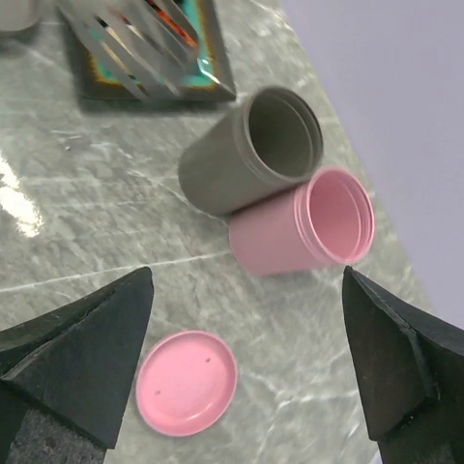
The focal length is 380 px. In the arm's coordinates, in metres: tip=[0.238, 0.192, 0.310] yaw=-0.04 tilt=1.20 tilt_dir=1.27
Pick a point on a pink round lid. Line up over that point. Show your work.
Pink round lid: at (186, 386)
Going straight down, the gripper lands at: (94, 306)
Offset right in the image ≈ 0.105 m
Offset up in the image ≈ -0.086 m
Image right, in the arm's axes = (cos(yaw), sin(yaw)) = (cos(-0.04), sin(-0.04)) = (0.999, -0.040)
Image up, in the arm's axes = (-sin(yaw), cos(yaw)) = (0.040, 0.999)
Move = offset right * image right + offset up * image up = 0.105 * (0.999, -0.040) + (-0.086) * (0.040, 0.999) = (0.101, -0.090) m
Target = tip + move = (0.238, 0.192) + (0.101, -0.090) = (0.339, 0.102) m
Length of the move = sqrt(0.101^2 + (-0.090)^2) = 0.135 m
Lined up before the move (within 0.02 m)? 0.135 >= 0.02, so no
